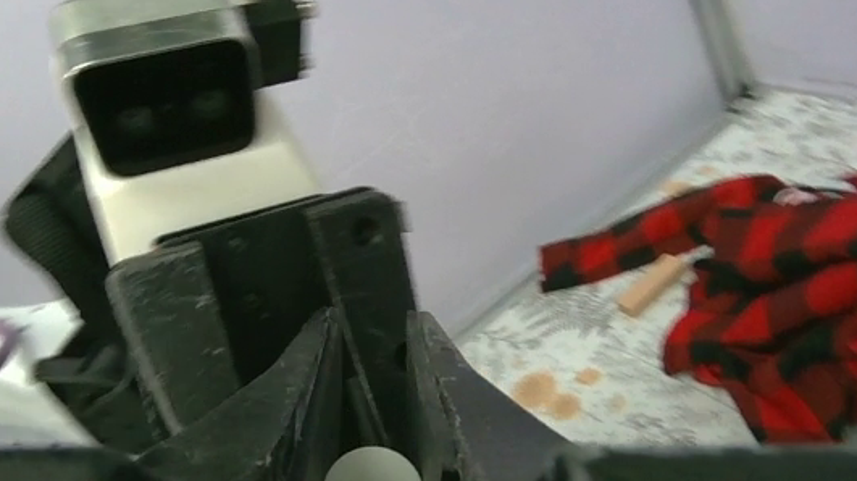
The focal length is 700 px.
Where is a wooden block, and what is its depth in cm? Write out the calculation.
Pixel: (664, 273)
Edges: (622, 310), (680, 258)
Apparent size = √((680 − 622)² + (310 − 258)²) = 78 px
Physical size ≈ 7.9 cm
Depth = focal length × physical size ÷ apparent size = 700 × 7.9 ÷ 78 = 70.9 cm
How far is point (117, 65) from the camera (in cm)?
15.1
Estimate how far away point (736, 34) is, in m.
0.864
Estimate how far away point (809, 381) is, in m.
0.465
